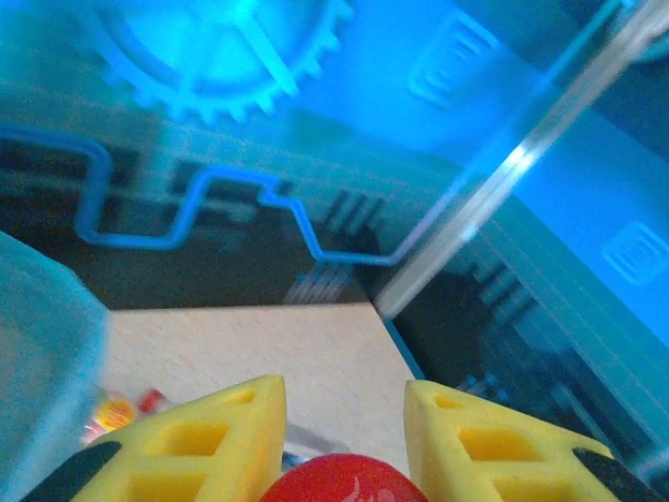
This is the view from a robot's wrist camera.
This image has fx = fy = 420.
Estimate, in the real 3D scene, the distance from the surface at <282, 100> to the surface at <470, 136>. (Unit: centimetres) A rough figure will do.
roughly 36 cm
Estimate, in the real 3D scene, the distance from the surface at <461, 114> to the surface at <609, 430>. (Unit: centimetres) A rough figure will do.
roughly 56 cm
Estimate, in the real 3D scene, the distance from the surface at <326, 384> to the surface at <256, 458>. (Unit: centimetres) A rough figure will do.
roughly 73 cm
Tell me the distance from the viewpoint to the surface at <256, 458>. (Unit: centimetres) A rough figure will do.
6 cm or so.
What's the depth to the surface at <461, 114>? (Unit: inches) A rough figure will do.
Depth: 26 in.
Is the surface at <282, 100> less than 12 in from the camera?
No.
